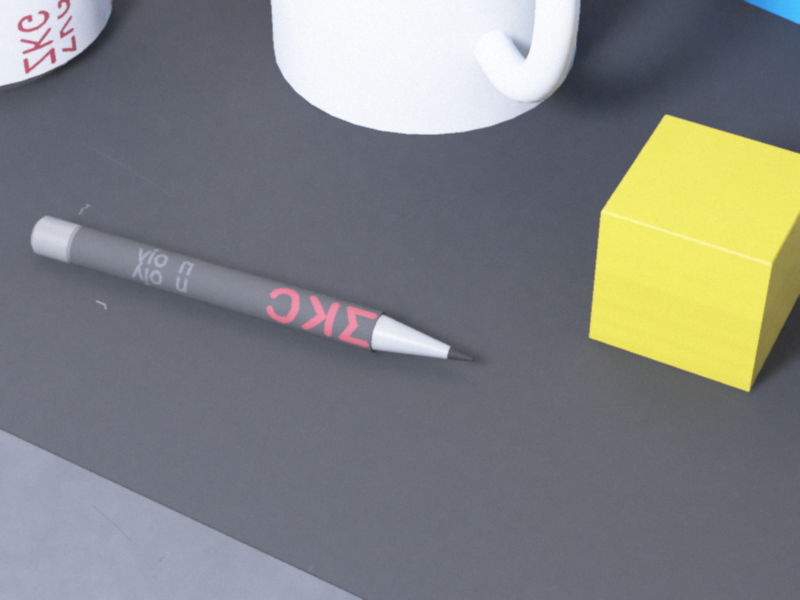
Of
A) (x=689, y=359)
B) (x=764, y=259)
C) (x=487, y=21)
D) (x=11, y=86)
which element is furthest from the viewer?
(x=11, y=86)

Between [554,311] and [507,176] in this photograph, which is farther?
[507,176]

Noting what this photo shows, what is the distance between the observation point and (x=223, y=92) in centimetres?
50.2

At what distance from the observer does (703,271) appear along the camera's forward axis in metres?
0.405

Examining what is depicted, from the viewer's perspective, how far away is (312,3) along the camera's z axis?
47.5cm

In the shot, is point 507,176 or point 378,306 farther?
point 507,176

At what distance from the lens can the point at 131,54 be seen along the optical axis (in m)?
0.514

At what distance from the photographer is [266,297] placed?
43.1 cm

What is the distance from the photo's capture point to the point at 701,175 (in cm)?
41.6

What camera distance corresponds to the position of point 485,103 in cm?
48.6

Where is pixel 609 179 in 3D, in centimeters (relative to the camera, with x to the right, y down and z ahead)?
(5.3, -3.0, 47.6)

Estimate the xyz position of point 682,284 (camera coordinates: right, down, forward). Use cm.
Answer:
(6.1, -0.3, 41.0)

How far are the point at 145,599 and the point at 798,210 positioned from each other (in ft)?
3.745

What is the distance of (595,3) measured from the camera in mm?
532

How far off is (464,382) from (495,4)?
0.101 metres

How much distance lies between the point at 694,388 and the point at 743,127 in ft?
0.318

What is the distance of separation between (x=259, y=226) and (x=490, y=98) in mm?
70
